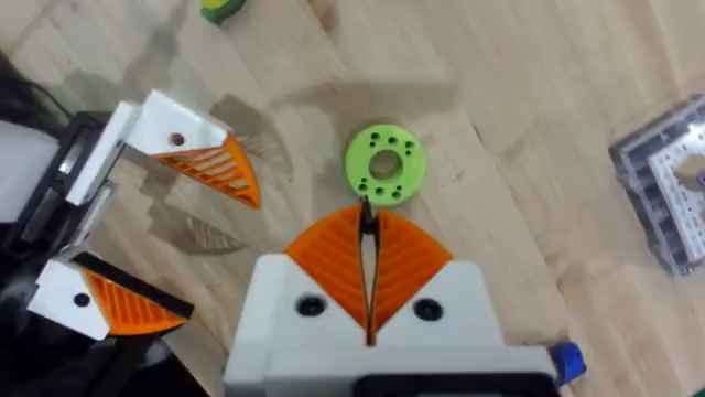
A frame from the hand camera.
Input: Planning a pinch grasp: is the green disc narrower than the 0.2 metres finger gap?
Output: yes
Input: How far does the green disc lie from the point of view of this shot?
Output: about 0.45 metres
